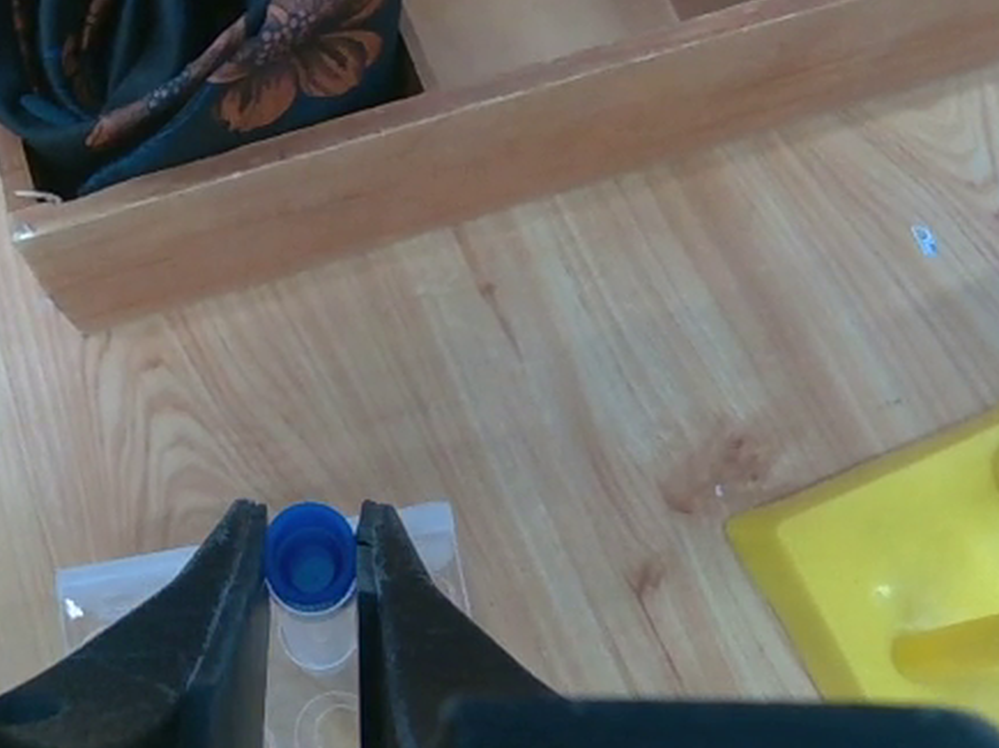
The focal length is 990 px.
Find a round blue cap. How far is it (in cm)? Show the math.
Position in the image: (307, 542)
Endpoints: (310, 505), (310, 613)
Apparent span = 613 - 505 = 108 px
Real span ≈ 1.4 cm
Distance from the camera = focal length · real span / apparent span = 990 · 1.4 / 108 = 12.8 cm
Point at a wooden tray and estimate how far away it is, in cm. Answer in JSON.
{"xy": [661, 58], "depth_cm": 20.4}
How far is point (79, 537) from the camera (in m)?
0.22
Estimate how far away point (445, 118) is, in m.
0.20
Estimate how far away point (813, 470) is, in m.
0.22
